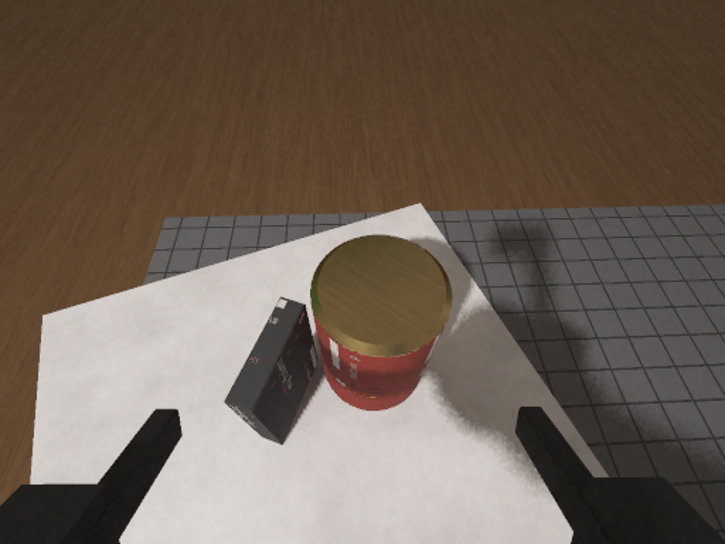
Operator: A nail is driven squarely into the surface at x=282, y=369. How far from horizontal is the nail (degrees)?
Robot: 1
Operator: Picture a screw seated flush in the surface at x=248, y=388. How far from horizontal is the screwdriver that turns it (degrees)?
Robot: 90
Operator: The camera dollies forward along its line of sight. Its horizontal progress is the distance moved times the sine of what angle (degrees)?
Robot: 34
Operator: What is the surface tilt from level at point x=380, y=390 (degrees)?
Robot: 90
